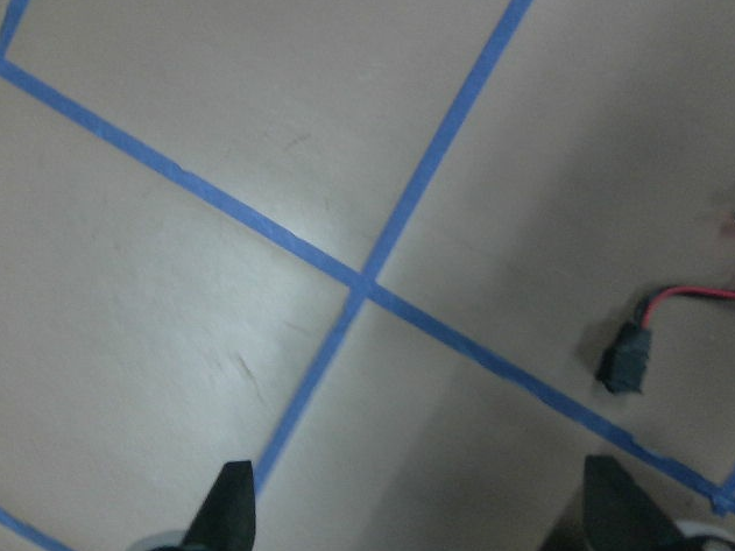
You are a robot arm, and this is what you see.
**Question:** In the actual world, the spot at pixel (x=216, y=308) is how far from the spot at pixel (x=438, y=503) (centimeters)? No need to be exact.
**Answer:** 17

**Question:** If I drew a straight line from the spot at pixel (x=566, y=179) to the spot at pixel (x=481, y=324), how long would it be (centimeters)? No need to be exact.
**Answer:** 9

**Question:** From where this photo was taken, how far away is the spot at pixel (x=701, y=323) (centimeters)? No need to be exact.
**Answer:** 30

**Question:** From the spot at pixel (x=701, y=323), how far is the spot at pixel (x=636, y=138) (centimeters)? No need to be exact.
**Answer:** 11

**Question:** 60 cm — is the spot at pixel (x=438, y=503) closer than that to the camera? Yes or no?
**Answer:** yes

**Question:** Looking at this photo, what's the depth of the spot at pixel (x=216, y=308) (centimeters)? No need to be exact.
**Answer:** 31

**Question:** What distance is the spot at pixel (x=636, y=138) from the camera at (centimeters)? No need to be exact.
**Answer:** 29

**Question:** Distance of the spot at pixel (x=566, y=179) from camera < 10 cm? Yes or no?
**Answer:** no

